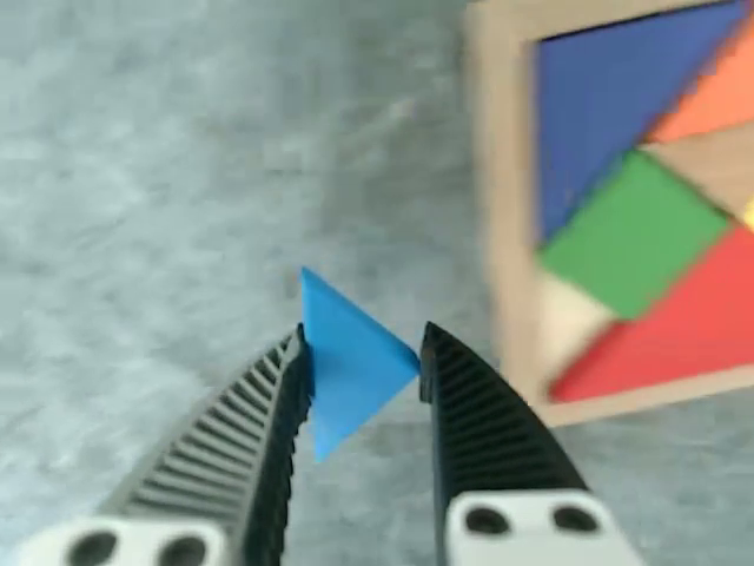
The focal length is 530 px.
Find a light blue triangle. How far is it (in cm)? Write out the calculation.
Position in the image: (343, 382)
Edges: (312, 364), (416, 354)
Size in the image = √((416 − 312)² + (364 − 354)²) = 104 px
Physical size ≈ 2.3 cm
Distance from the camera = focal length × physical size ÷ size in the image = 530 × 2.3 ÷ 104 = 11.7 cm
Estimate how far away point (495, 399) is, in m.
0.100
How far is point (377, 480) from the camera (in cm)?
18.3
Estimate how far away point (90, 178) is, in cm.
13.7
